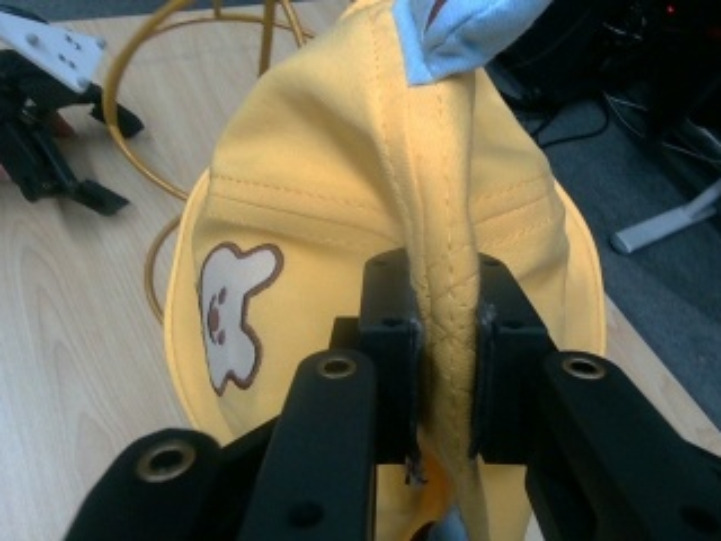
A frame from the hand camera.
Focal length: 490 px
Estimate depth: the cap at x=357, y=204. 4.5 inches
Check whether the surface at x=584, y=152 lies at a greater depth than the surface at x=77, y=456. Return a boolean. True
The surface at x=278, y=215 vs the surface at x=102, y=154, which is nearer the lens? The surface at x=278, y=215
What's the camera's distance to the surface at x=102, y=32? 21.5 inches
